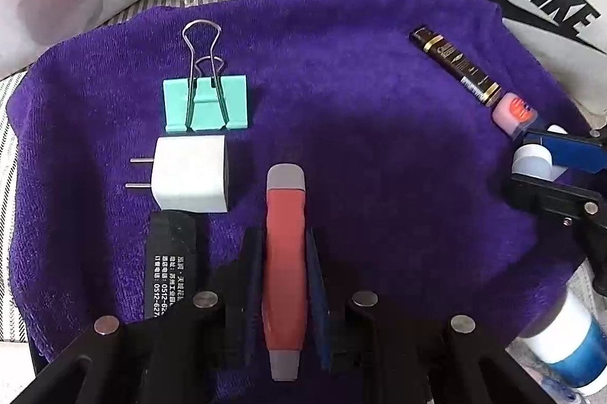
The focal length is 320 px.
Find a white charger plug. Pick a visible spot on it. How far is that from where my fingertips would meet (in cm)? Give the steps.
Where the fingertips would meet: at (282, 239), depth ≈ 13.1 cm
White charger plug: at (191, 175), depth ≈ 11.8 cm
Ahead = object depth - fingertip depth = 11.8 - 13.1 = -1.3 cm
Right of the fingertips ≈ -3.4 cm
Down from the fingertips ≈ -2.8 cm
Straight-line distance = sqrt(ahead^2 + right^2 + down^2) = sqrt((-1.3)^2 + (-3.4)^2 + (-2.8)^2) = 4.6 cm
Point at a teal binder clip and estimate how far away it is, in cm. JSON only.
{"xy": [207, 104], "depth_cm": 15.3}
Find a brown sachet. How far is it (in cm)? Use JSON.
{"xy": [455, 65], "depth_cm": 20.0}
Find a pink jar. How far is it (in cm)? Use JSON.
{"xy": [515, 113], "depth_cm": 16.8}
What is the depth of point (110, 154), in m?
0.15
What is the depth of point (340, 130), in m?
0.17
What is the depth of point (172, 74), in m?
0.17
